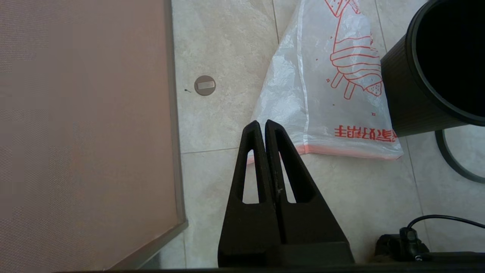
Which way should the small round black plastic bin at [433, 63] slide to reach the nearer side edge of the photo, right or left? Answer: Right
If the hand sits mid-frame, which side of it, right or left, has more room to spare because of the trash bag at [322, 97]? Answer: Left
